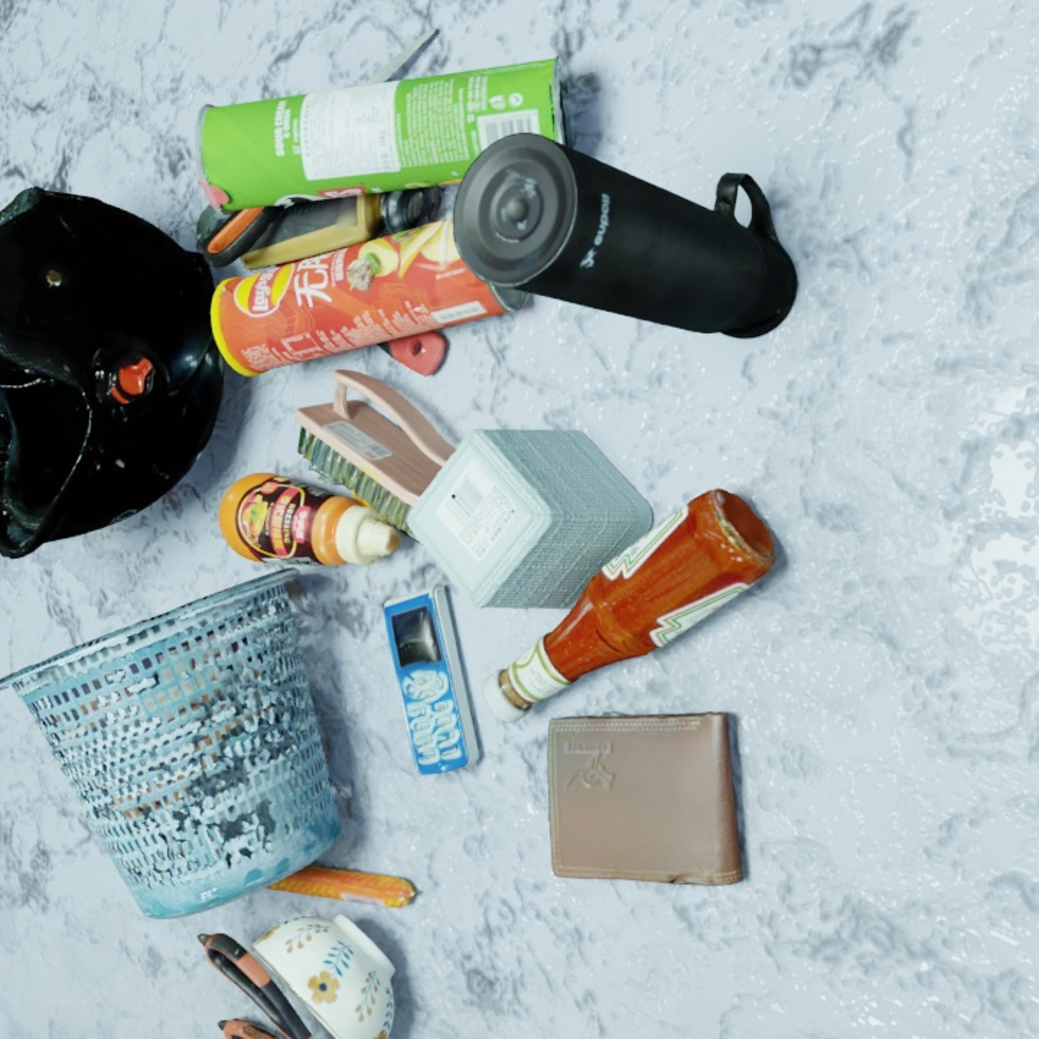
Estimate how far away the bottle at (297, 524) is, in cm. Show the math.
Edge pixels: (218, 524), (400, 533)
Actual size across the line of sight ~ 13.0 cm
Size in pixels = sqrt((400 - 218)**2 + (533 - 524)**2) = 182 px
Focal length ~ 1320 px
Distance from the camera = focal length * actual size / size in pixels = 1320 * 13.0 / 182 = 94.3 cm
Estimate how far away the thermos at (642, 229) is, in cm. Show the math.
Edge pixels: (453, 205), (796, 270)
Actual size across the line of sight ~ 17.8 cm
Size in pixels = sqrt((796 - 453)**2 + (270 - 205)**2) = 349 px
Distance from the camera = focal length * actual size / size in pixels = 1320 * 17.8 / 349 = 67.3 cm
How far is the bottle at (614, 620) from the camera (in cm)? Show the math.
Edge pixels: (494, 712), (759, 515)
Actual size across the line of sight ~ 19.8 cm
Size in pixels = sqrt((759 - 494)**2 + (712 - 515)**2) = 330 px
Distance from the camera = focal length * actual size / size in pixels = 1320 * 19.8 / 330 = 79.2 cm
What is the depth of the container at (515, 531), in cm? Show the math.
Edge pixels: (454, 585), (596, 445)
Actual size across the line of sight ~ 12.1 cm
Size in pixels = sqrt((596 - 454)**2 + (585 - 445)**2) = 199 px
Distance from the camera = focal length * actual size / size in pixels = 1320 * 12.1 / 199 = 80.3 cm
